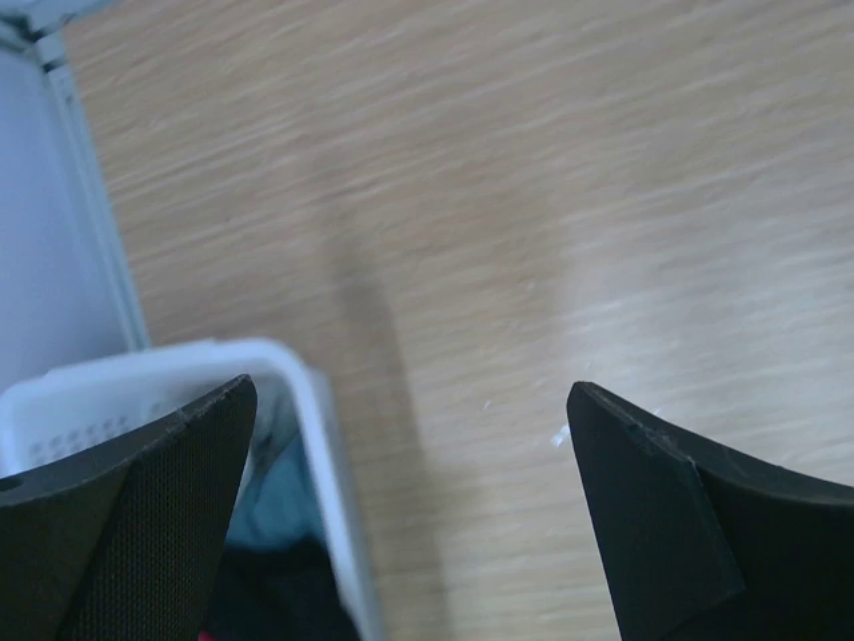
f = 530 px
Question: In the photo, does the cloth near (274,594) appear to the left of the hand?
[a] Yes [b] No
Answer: [a]

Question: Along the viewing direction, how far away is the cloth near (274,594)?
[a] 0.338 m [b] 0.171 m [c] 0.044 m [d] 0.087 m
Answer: [a]

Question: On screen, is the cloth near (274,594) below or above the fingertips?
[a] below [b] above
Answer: [a]

